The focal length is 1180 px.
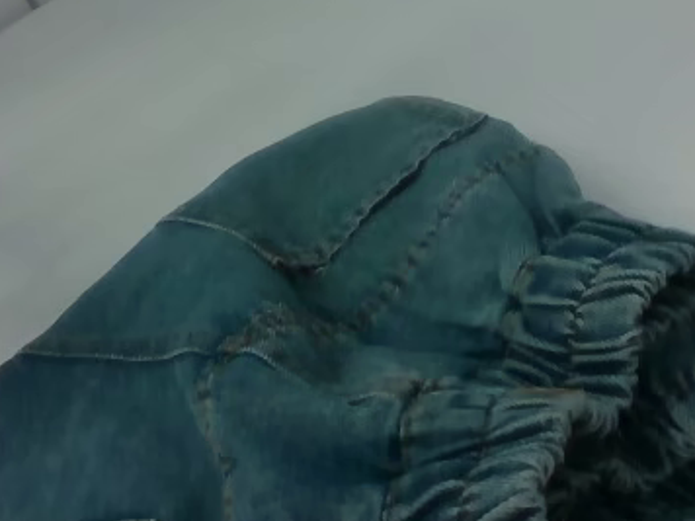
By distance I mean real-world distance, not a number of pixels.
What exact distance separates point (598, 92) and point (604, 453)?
0.715 ft

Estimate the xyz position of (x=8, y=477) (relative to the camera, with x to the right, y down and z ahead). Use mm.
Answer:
(-119, 76, 415)

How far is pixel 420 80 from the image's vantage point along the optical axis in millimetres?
561

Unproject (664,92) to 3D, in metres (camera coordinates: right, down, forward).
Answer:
(0.126, -0.067, 0.476)

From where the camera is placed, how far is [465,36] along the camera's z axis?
579mm

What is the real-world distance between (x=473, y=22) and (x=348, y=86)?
2.74 inches

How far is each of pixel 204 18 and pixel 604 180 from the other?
0.36 m

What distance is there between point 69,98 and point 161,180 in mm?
160

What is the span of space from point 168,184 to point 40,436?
0.19 m

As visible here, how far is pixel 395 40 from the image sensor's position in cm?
60.4

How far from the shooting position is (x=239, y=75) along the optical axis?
645 mm

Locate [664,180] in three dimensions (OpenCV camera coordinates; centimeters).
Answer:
(11.4, -2.9, 43.3)

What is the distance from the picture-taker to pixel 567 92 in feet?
1.65

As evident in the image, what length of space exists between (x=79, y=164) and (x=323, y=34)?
0.494 ft

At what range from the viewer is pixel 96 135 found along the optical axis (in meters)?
0.66

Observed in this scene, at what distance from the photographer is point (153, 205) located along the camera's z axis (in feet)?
1.85

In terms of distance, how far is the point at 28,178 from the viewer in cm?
64.3

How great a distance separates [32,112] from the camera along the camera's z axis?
71.6 centimetres
